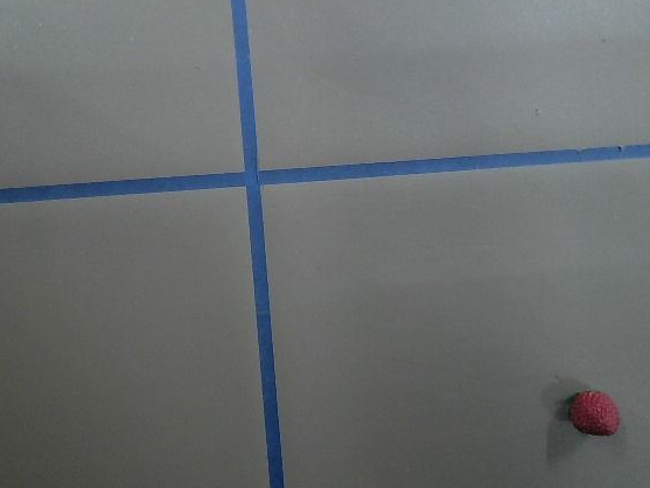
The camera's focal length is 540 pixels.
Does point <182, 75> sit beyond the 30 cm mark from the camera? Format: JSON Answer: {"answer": true}
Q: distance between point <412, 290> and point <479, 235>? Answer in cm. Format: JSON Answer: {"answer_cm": 6.1}
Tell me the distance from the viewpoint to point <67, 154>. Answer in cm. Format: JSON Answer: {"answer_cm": 36.1}
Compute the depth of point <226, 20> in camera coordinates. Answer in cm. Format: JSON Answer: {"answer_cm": 37.0}
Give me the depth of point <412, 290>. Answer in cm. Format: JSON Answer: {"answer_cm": 38.1}
